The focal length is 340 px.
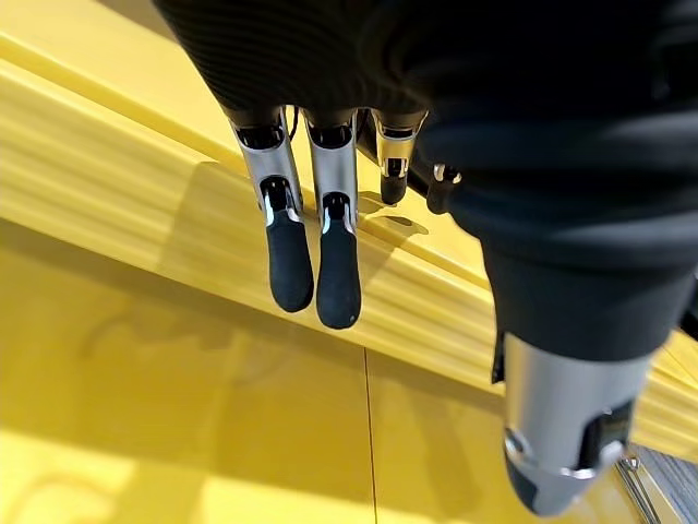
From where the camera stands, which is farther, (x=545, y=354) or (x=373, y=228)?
(x=373, y=228)

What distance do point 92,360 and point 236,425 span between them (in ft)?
0.509

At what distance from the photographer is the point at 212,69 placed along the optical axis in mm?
79

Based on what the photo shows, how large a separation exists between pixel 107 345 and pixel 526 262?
1.364 ft

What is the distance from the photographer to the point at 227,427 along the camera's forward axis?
365 mm

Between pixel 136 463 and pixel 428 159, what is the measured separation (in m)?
0.373

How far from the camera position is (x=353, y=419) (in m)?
0.452

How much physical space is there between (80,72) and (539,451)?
174 mm

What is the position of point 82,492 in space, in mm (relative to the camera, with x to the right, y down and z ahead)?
(-224, 173, 278)

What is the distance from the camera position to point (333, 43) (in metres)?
0.064

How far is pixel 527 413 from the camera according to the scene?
71mm

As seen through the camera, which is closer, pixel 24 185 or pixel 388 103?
pixel 388 103

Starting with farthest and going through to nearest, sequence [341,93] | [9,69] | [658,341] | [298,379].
[298,379], [9,69], [341,93], [658,341]

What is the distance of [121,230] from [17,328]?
0.306 metres

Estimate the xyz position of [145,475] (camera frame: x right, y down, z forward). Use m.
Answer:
(-0.189, 0.173, 0.306)

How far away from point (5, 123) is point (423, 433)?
520 millimetres

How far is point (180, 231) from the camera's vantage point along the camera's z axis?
13.3 cm

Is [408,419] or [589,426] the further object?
[408,419]

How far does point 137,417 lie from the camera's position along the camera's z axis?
0.330m

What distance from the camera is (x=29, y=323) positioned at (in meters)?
0.328

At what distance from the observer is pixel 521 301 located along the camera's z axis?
6.2cm

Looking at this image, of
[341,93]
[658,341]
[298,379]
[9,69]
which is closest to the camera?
[658,341]

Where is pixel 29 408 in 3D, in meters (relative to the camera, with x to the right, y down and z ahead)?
(-0.281, 0.110, 0.292)
